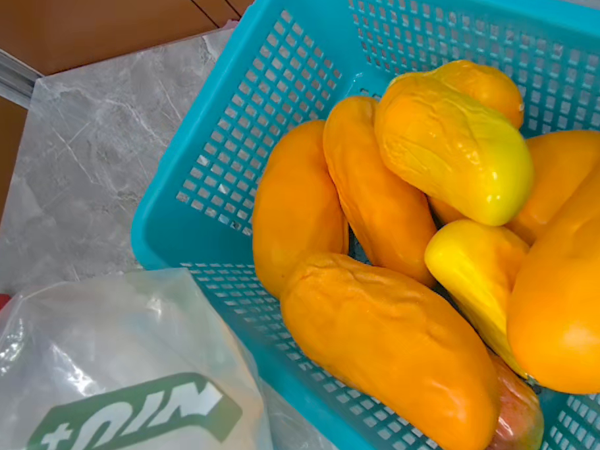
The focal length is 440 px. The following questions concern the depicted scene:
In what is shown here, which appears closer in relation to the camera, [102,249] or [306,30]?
[306,30]

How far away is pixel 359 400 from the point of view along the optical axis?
0.858ft

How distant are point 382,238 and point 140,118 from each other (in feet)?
1.26

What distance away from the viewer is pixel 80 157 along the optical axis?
0.61 m

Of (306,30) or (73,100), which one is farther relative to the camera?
(73,100)

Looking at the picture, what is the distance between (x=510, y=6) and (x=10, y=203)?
0.65 meters

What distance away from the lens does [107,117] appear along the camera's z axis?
1.988ft

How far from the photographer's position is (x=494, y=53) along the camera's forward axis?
0.29 metres

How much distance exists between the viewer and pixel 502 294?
235mm

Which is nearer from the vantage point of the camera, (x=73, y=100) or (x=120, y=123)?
(x=120, y=123)

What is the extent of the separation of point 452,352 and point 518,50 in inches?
7.30

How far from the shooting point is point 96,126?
61.2 cm

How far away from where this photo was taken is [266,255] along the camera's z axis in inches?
13.29

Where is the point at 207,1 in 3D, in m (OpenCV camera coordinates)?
(-0.098, -0.234, 0.546)

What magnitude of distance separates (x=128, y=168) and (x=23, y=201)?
18.2 centimetres

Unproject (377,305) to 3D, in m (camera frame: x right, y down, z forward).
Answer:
(0.045, 0.042, 0.244)

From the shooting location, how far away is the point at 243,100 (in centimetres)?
37.5
